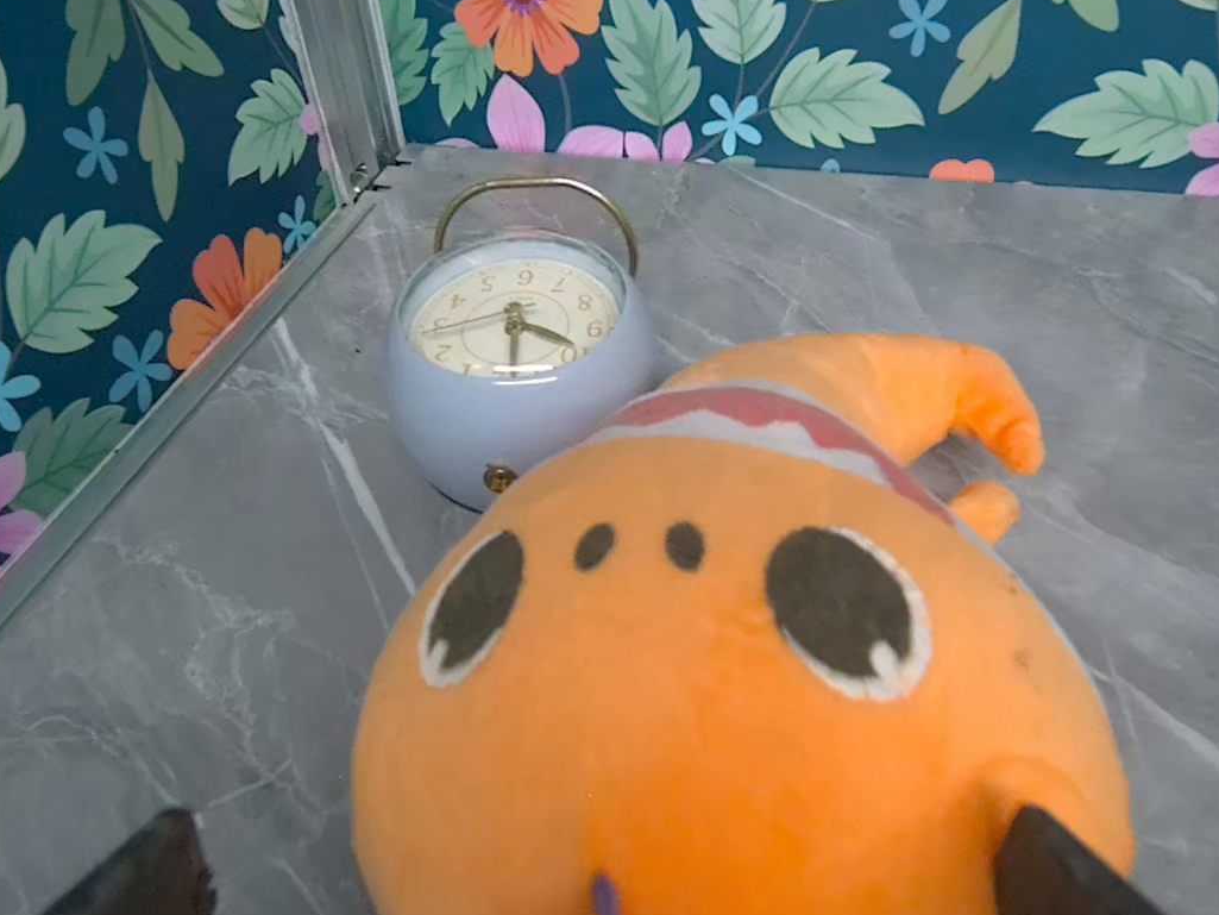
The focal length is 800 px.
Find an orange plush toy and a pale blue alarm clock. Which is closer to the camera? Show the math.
Orange plush toy: pixel (735, 729), depth ≈ 9.5 cm
Pale blue alarm clock: pixel (520, 368), depth ≈ 24.0 cm
Comparison: 9.5 < 24.0
Closer: orange plush toy
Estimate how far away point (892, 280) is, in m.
0.342
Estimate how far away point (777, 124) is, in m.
0.444
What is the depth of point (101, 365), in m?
0.345
